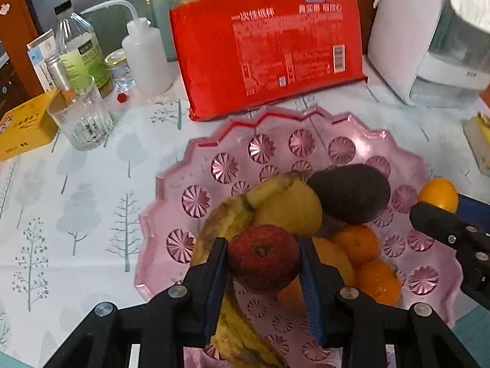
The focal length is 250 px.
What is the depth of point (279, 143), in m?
0.254
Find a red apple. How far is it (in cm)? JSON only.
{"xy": [263, 257], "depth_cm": 9.7}
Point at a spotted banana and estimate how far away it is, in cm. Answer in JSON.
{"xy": [238, 330], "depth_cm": 13.9}
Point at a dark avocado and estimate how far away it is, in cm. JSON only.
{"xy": [350, 194], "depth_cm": 20.4}
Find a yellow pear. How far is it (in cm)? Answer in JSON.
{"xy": [293, 206], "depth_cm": 18.9}
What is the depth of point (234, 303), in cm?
15.6
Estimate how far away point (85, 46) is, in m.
0.279
